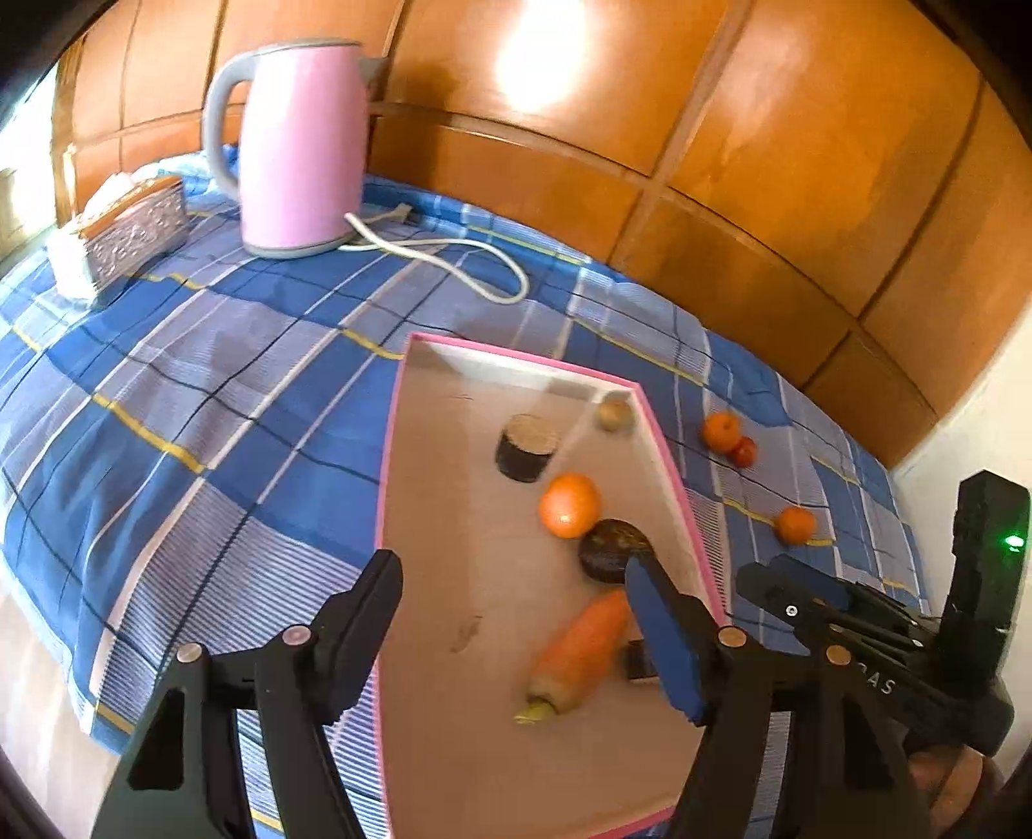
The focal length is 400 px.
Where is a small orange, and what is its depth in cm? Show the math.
Location: (571, 505)
Endpoints: (547, 529), (593, 483)
Size in pixels = √((593 - 547)² + (529 - 483)²) = 65 px
True size ≈ 3.6 cm
Depth = focal length × true size / size in pixels = 400 × 3.6 / 65 = 22.2 cm
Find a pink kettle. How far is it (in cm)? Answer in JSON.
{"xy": [306, 179], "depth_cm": 27.4}
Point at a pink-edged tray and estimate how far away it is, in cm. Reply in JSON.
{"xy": [492, 584], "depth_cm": 19.5}
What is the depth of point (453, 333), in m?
0.317
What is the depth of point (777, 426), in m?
0.402
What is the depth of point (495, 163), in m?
0.405
